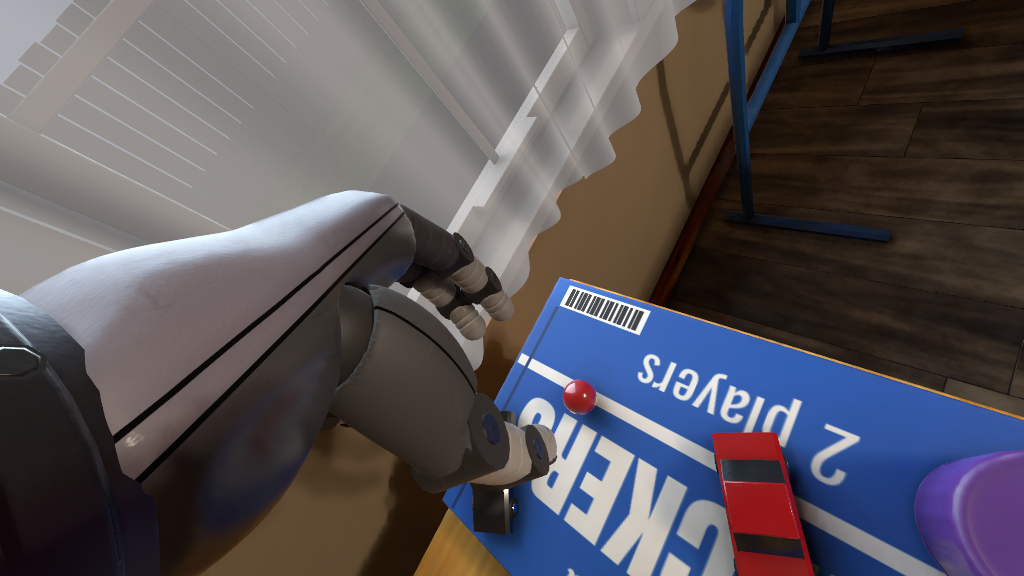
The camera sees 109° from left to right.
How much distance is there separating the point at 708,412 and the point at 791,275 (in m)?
0.795

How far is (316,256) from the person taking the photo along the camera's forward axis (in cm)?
7.1

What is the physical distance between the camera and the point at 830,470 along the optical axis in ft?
0.558

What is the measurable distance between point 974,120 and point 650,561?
1.156 meters

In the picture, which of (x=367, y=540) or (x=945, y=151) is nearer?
(x=367, y=540)

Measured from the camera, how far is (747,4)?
82.4 cm

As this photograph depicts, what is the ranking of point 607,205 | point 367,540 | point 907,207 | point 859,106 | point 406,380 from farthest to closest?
point 859,106
point 907,207
point 607,205
point 367,540
point 406,380

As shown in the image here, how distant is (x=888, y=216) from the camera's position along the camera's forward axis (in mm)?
766

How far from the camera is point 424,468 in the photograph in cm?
8.9

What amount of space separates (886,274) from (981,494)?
845mm

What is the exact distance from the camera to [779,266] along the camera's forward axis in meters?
0.831

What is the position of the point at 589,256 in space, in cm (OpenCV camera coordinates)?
(13.3, -5.4, 63.0)

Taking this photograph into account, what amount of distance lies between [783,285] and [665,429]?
79.0cm

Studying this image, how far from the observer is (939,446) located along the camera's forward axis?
0.156 metres

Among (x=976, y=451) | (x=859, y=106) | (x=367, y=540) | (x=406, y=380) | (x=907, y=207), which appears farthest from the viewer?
(x=859, y=106)

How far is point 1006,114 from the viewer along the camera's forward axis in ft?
2.413

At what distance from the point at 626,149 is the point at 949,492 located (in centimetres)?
58.5

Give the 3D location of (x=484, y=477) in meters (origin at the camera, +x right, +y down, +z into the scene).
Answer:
(-0.008, 0.053, 0.104)

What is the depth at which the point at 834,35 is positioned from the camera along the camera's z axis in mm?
1008

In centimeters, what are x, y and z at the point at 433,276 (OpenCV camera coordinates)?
(-3.8, -0.6, 17.8)

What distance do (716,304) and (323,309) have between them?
3.129 feet

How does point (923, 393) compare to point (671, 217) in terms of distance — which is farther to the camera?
point (671, 217)
